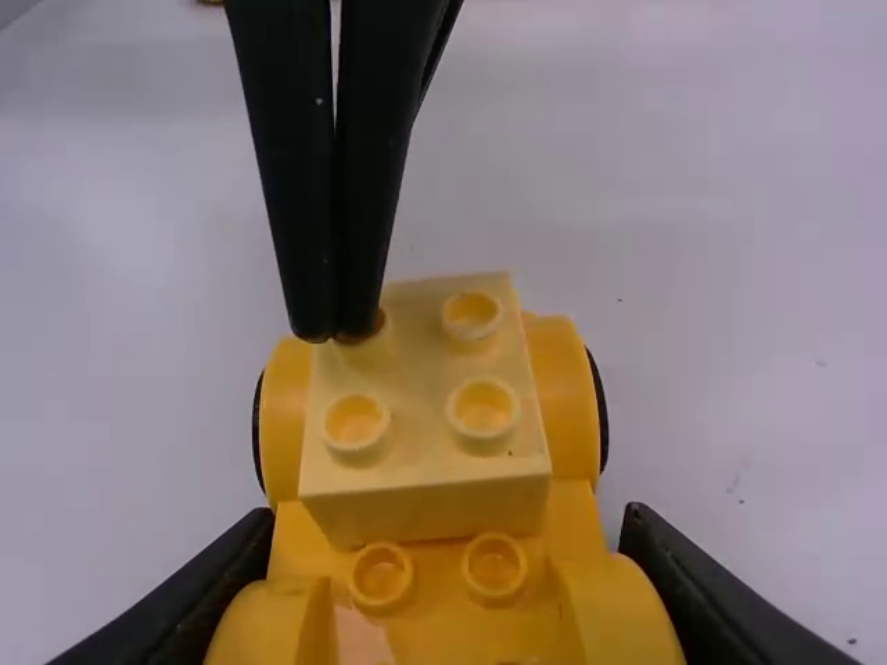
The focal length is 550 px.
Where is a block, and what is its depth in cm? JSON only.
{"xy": [423, 444], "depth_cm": 7.2}
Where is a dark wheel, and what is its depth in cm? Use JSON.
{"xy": [596, 374], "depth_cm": 9.8}
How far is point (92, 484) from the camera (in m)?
0.12
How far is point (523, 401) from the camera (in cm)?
7.6
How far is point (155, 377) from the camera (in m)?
0.14
